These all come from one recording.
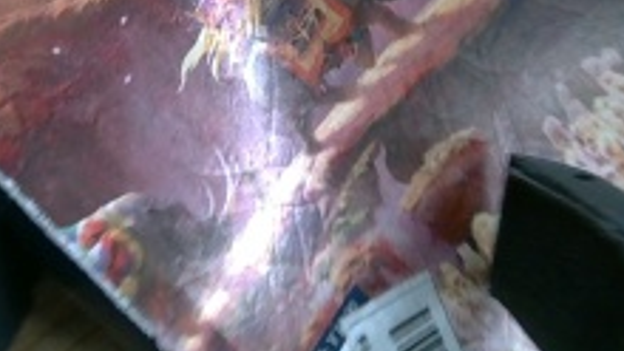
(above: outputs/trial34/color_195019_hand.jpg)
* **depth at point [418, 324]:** 0.097 m
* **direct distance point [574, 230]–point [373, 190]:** 0.027 m
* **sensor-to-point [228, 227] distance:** 0.083 m
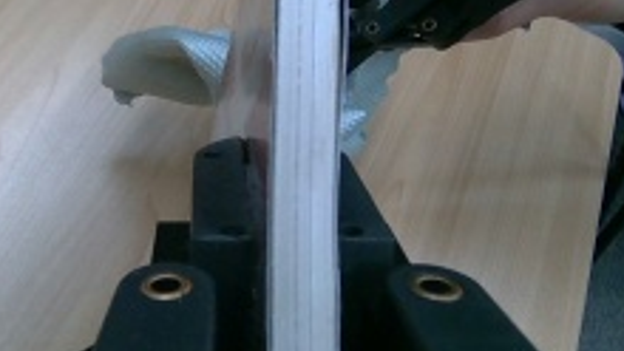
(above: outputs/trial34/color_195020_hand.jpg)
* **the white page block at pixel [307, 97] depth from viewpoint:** 0.072 m
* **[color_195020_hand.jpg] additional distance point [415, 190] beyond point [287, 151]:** 0.344 m
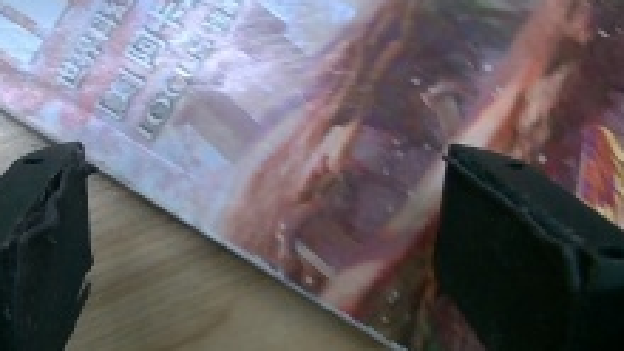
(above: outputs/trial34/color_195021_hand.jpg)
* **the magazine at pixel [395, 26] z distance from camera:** 0.125 m
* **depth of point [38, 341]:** 0.072 m
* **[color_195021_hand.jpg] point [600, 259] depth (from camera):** 0.071 m
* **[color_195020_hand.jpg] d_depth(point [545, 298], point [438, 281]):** 0.331 m
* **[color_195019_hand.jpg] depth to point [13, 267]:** 0.075 m
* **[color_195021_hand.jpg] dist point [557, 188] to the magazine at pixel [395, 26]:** 0.051 m
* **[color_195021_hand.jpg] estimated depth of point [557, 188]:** 0.087 m
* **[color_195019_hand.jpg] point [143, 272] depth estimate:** 0.075 m
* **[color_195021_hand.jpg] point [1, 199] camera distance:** 0.073 m
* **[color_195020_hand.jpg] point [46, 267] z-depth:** 0.313 m
